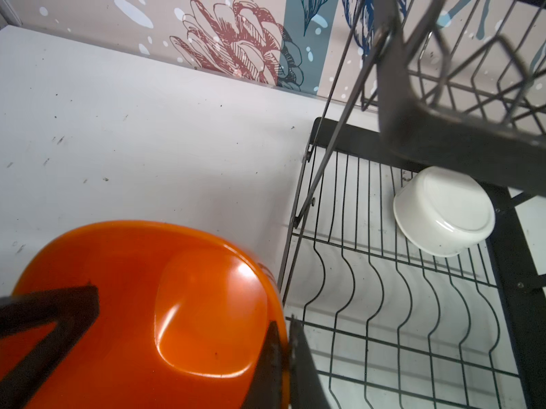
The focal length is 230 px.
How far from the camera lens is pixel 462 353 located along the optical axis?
0.835ft

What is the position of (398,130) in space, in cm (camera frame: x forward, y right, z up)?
(7.3, 4.1, 2.3)

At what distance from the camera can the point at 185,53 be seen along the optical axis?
1.561ft

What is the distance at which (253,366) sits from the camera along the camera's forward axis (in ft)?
0.489

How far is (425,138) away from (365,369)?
0.252 metres

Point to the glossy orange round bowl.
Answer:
(137, 300)

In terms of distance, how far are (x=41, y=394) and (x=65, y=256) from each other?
0.056m

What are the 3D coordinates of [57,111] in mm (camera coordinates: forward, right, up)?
(375, -333, 136)

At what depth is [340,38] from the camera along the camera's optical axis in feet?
1.312

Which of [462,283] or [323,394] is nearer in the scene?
[323,394]

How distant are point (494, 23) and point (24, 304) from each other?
0.583 m

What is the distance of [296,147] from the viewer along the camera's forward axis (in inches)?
15.11

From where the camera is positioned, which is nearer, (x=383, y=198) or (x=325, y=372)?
(x=325, y=372)

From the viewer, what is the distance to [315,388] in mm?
62

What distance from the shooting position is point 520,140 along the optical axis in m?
0.062

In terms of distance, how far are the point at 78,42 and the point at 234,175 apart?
41.5cm

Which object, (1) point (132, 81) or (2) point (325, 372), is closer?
(2) point (325, 372)

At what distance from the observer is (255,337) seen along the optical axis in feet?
0.496
